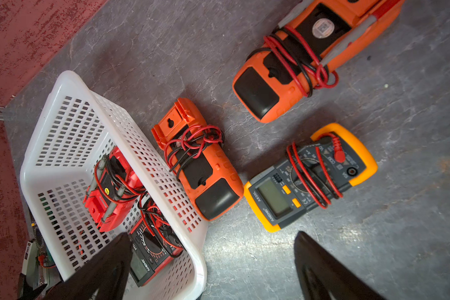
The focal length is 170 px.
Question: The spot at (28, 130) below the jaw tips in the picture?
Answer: No.

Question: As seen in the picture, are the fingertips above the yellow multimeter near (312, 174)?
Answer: No.

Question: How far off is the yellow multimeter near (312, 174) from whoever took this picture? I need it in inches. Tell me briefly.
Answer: Maybe 7 in.

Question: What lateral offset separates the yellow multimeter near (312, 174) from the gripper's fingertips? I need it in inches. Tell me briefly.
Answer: About 4 in to the right, I think.

